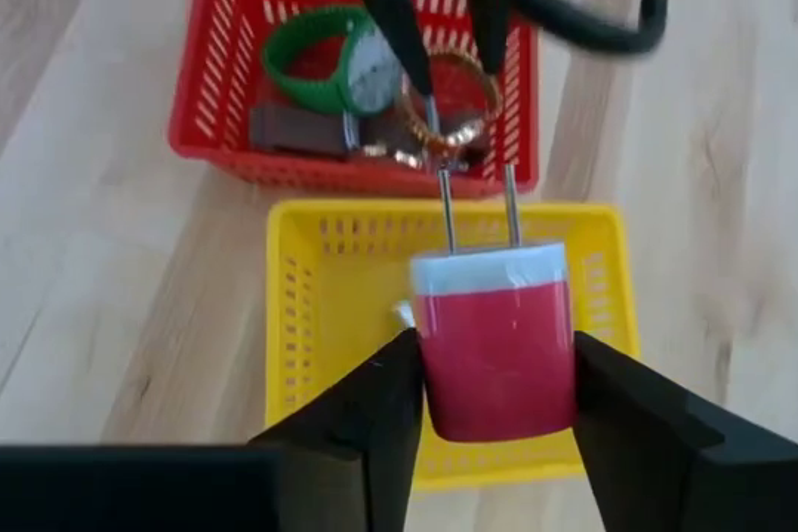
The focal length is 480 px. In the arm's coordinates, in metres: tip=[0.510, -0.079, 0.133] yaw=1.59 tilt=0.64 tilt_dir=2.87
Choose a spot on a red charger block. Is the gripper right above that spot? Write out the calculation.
Red charger block: pixel (496, 347)
Where the gripper would land: (494, 349)
Offset right in the image: about -0.007 m
Offset up in the image: about -0.001 m
Image right, in the arm's axes = (cos(yaw), sin(yaw)) = (cos(1.59), sin(1.59)) = (-0.019, 1.000)
Image up, in the arm's axes = (-sin(yaw), cos(yaw)) = (-1.000, -0.019)
Move = offset right * image right + offset up * image up = -0.007 * (-0.019, 1.000) + (-0.001) * (-1.000, -0.019) = (0.001, -0.007) m
Target = tip + move = (0.510, -0.079) + (0.001, -0.007) = (0.511, -0.086) m
Distance to move = sqrt(0.001^2 + (-0.007)^2) = 0.007 m
Lined up (within 0.02 m)? 0.007 < 0.02, so yes
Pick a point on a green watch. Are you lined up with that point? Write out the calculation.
Green watch: pixel (323, 58)
Where the gripper would land: (494, 349)
Offset right in the image: about -0.053 m
Offset up in the image: about 0.163 m
Image right, in the arm's axes = (cos(yaw), sin(yaw)) = (cos(1.59), sin(1.59)) = (-0.019, 1.000)
Image up, in the arm's axes = (-sin(yaw), cos(yaw)) = (-1.000, -0.019)
Move = offset right * image right + offset up * image up = -0.053 * (-0.019, 1.000) + 0.163 * (-1.000, -0.019) = (-0.162, -0.056) m
Target = tip + move = (0.510, -0.079) + (-0.162, -0.056) = (0.348, -0.135) m
Distance to move = sqrt((-0.162)^2 + (-0.056)^2) = 0.171 m
Lined up (within 0.02 m)? 0.171 >= 0.02, so no
